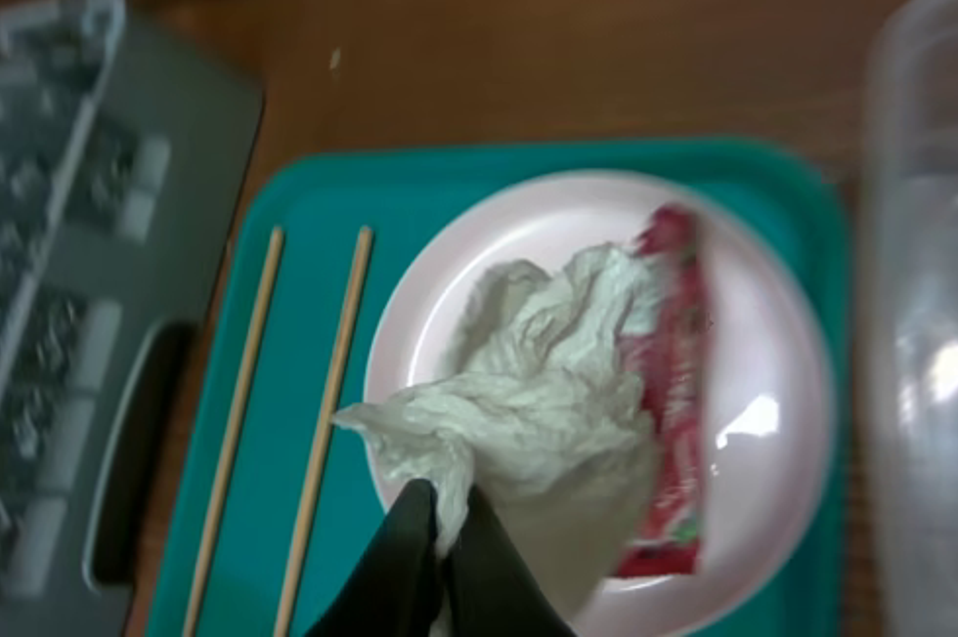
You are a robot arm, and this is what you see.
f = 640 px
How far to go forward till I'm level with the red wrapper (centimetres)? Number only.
13.2
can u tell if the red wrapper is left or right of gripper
right
